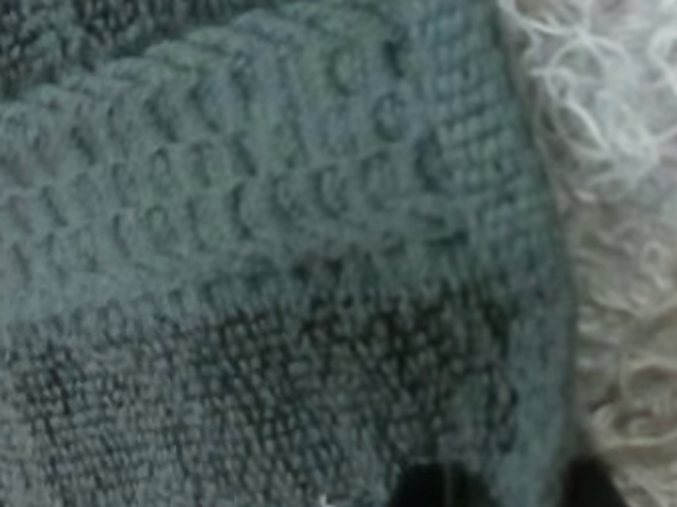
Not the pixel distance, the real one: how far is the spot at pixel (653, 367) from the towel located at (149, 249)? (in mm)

Roughly 55 mm.

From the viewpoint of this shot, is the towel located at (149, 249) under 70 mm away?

No.

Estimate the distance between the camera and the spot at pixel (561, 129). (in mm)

Roughly 106 mm.

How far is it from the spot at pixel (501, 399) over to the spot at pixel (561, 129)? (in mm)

Roughly 26 mm.

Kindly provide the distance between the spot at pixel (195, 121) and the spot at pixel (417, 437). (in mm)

Roughly 39 mm.

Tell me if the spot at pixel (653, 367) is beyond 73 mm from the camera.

Yes.

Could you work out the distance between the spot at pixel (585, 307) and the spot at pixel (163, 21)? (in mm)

Roughly 50 mm.

